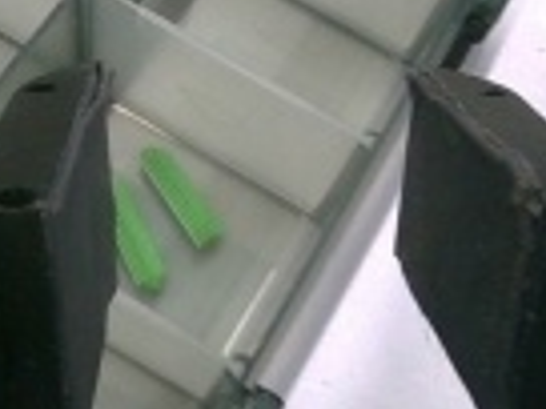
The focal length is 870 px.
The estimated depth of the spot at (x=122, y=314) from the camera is 148 mm.
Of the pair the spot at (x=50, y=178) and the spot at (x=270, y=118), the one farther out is the spot at (x=270, y=118).
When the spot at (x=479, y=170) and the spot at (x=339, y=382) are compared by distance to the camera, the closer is the spot at (x=479, y=170).
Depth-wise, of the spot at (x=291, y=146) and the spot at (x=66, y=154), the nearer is the spot at (x=66, y=154).
